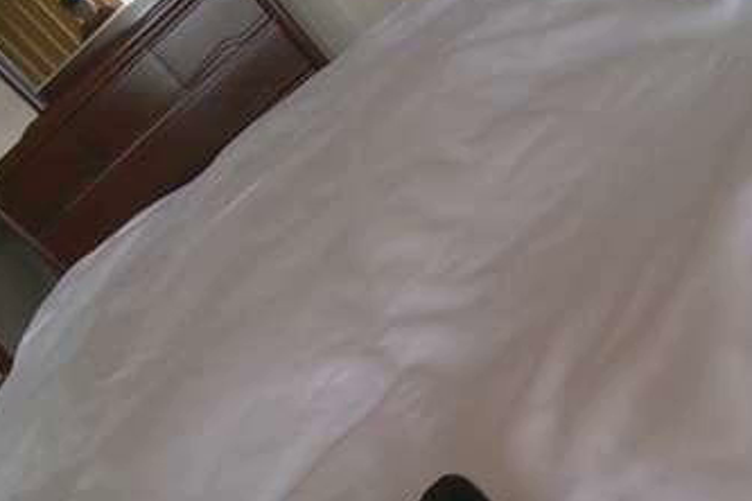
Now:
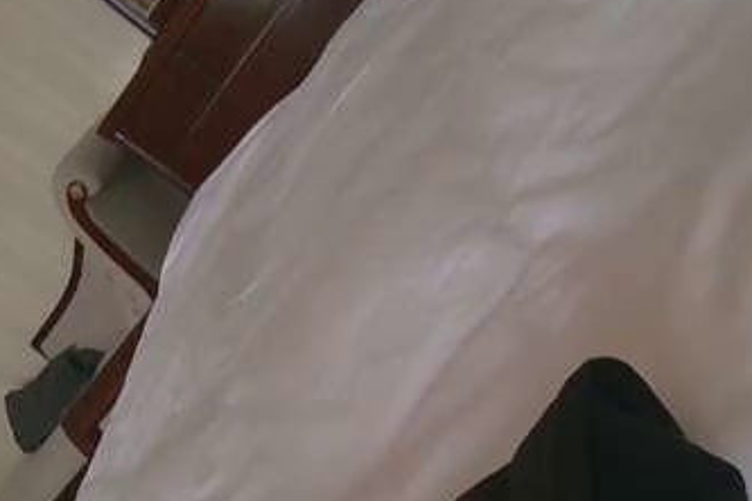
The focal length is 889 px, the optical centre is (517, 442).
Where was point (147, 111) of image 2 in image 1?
[23, 183]
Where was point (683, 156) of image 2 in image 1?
[539, 309]
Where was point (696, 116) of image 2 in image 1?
[554, 275]
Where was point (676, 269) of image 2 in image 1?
[523, 407]
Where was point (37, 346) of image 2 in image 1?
out of view
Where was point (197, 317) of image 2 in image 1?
[56, 397]
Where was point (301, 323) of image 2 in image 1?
[168, 416]
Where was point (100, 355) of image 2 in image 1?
out of view
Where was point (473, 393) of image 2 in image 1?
[332, 499]
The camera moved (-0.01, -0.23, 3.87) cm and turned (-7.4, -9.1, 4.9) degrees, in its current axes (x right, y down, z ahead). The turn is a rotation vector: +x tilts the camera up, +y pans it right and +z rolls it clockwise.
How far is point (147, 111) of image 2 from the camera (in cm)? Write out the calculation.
Same point in image 1: (23, 183)
Lens distortion: small
With the camera's turn undone = (23, 183) rotated by (7.4, 9.1, -4.9) degrees = (154, 114)
Parallax in x = 154 - 147 = 7 px, too small to triangulate
Depth ≈ 283.2 cm
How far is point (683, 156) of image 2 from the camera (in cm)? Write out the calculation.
Same point in image 1: (539, 309)
Lens distortion: small
With the camera's turn undone = (539, 309) rotated by (7.4, 9.1, -4.9) degrees = (668, 178)
Parallax in y = 178 - 156 = 22 px
Pixels from centre = 178 - 442 = -264 px
Depth = (focal length × move down - pixels from centre × move ahead) / parallax = (889 × (-0.23) - (-264) × 3.87) / 22 = (-204.47 - (-1021.68)) / 22 = 817.21 / 22 = 37.1 cm
